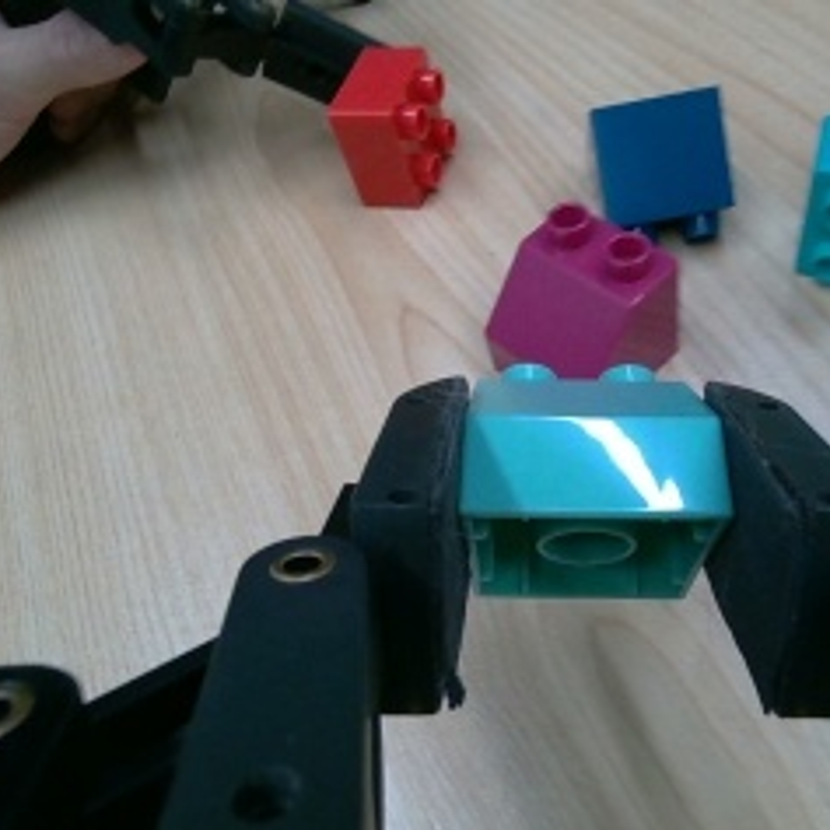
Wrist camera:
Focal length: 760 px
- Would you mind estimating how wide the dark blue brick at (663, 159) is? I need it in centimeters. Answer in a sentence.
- The breadth of the dark blue brick at (663, 159) is about 3.0 cm.
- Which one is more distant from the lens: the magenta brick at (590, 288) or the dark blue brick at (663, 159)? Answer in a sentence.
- Ranking the magenta brick at (590, 288) and the dark blue brick at (663, 159) by depth, the farther comes out as the dark blue brick.
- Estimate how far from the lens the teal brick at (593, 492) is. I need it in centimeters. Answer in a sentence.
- The teal brick at (593, 492) appears at a camera distance of 9.2 cm.
